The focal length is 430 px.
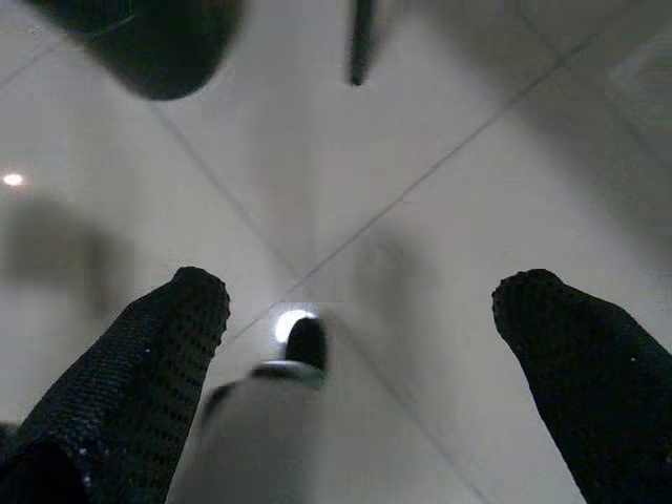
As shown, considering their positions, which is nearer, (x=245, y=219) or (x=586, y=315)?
(x=586, y=315)

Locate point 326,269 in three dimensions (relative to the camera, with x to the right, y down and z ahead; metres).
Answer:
(-0.010, 0.025, 0.626)

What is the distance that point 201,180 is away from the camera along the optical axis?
0.634m

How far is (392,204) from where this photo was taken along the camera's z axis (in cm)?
63.6

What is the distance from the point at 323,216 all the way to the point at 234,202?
13.8 centimetres

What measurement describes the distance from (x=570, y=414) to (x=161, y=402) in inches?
2.83

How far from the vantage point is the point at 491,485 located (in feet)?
1.992

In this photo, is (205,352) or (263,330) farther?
(263,330)

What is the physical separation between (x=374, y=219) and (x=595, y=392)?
0.569m

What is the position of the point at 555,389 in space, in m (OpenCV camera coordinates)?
(0.043, 0.026, 0.079)

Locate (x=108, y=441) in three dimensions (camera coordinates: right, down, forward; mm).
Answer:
(-30, 25, 55)

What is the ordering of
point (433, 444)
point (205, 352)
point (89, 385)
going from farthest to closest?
1. point (433, 444)
2. point (205, 352)
3. point (89, 385)

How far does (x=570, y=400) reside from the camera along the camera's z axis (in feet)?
0.248

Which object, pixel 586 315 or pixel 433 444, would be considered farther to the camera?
pixel 433 444

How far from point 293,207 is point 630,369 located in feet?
1.917

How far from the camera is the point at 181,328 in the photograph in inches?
3.00

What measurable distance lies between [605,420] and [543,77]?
78.0 centimetres

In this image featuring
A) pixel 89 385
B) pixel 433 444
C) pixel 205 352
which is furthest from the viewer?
pixel 433 444

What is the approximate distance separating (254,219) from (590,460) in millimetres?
589

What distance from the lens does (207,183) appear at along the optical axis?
0.633m

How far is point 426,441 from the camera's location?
610 mm

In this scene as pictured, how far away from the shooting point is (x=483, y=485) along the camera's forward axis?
0.607 m

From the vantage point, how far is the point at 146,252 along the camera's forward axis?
24.70 inches
